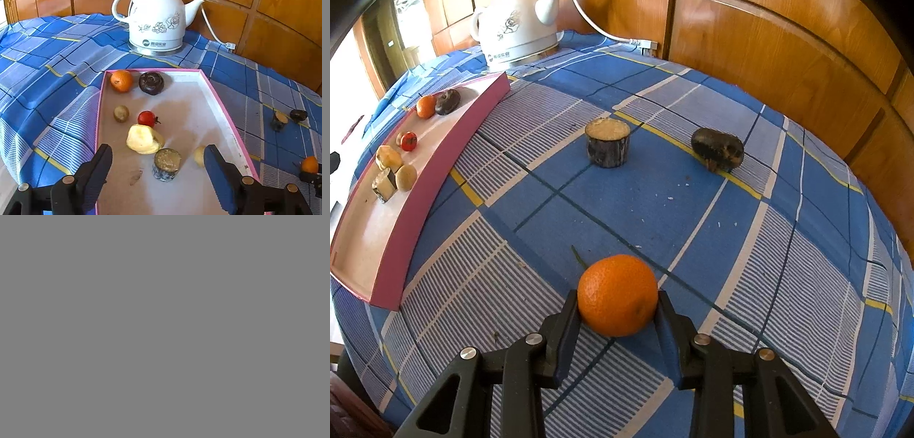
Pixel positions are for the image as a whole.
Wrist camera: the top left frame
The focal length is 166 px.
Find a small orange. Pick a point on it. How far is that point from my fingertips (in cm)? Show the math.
Where the fingertips would meet: at (157, 145), depth ≈ 13.1 cm
Small orange: at (121, 81), depth ≈ 27.0 cm
Ahead = object depth − fingertip depth = 27.0 − 13.1 = 13.9 cm
Right of the fingertips ≈ -6.0 cm
Down from the fingertips ≈ -7.0 cm
Total distance = √(ahead² + right² + down²) = √(13.9² + (-6.0)² + (-7.0)²) = 16.7 cm
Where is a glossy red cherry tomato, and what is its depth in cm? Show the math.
Position in the image: (147, 119)
Opposite edges: (138, 115), (158, 121)
Span in pixels = √((158 − 138)² + (121 − 115)²) = 21 px
True span ≈ 3.0 cm
Distance = focal length × true span ÷ span in pixels = 166 × 3.0 ÷ 21 = 23.7 cm
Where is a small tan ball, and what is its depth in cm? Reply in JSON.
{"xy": [121, 113], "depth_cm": 23.2}
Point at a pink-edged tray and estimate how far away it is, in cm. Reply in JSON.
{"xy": [223, 109], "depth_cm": 24.6}
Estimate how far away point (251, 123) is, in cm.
27.7
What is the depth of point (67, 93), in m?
0.272
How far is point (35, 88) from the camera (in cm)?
27.2
